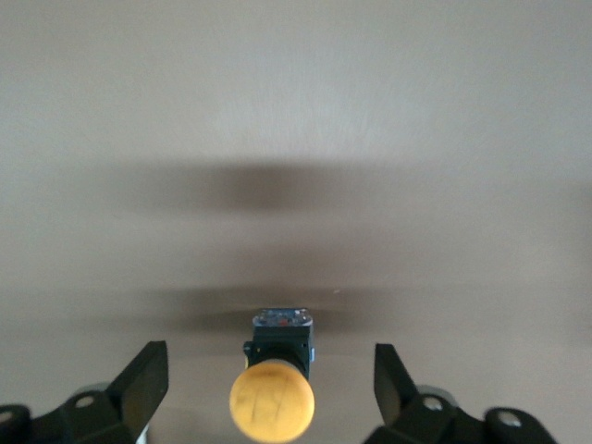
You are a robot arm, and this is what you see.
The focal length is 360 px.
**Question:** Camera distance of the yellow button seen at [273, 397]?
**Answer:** 15.3 cm

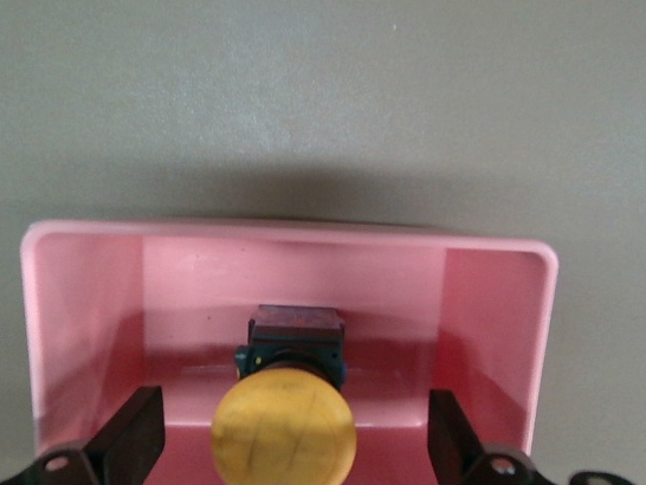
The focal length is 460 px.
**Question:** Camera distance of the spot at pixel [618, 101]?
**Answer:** 19.2 cm

